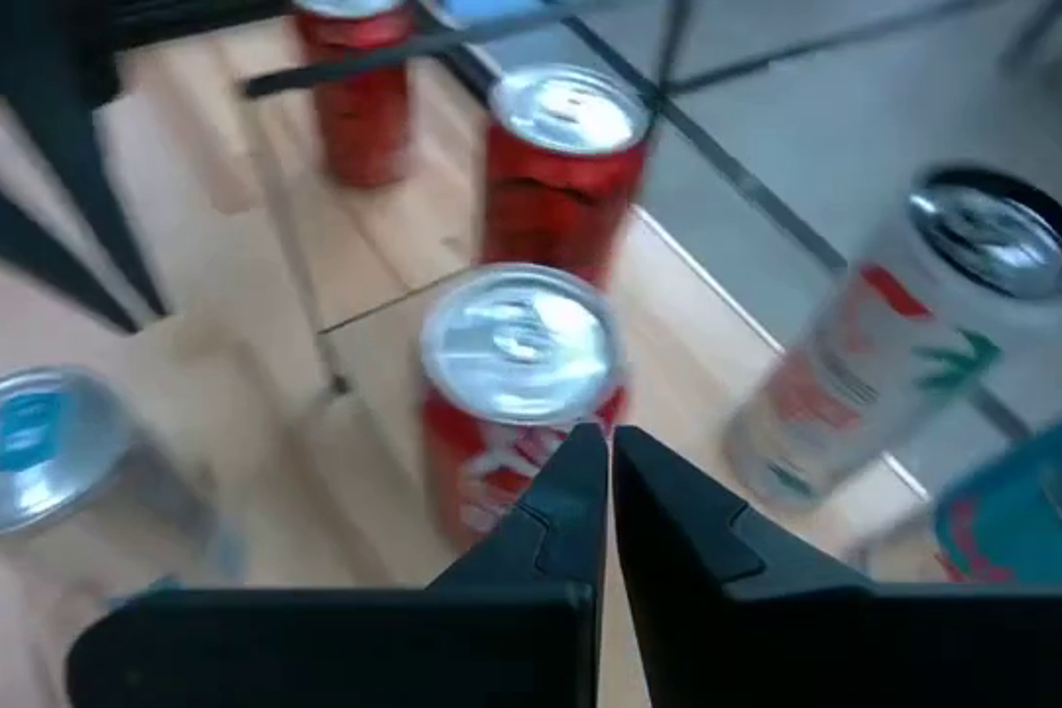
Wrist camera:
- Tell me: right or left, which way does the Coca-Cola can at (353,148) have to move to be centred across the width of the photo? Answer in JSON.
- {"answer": "right"}
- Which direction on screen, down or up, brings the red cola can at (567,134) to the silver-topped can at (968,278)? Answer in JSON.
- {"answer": "down"}
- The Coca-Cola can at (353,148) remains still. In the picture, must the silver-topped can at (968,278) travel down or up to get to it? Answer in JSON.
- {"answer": "up"}
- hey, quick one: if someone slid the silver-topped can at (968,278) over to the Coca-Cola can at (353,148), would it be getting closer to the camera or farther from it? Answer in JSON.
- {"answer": "farther"}
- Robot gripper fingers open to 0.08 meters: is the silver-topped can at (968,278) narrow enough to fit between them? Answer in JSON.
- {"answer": true}
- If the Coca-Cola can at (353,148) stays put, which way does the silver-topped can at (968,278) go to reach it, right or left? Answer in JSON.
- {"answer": "left"}
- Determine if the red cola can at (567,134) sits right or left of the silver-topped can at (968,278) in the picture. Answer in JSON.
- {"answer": "left"}
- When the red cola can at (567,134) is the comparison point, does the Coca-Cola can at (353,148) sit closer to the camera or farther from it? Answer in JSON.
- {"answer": "farther"}
